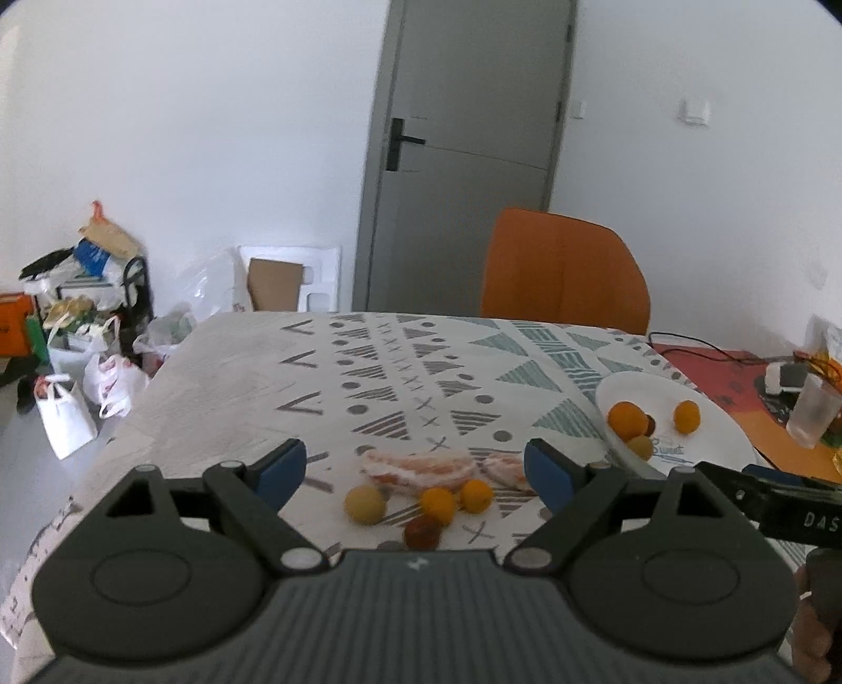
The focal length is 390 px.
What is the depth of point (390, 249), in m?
1.702
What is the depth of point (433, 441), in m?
0.333
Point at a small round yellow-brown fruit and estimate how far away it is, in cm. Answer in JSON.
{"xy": [363, 502], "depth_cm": 24.1}
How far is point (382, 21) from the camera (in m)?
1.206
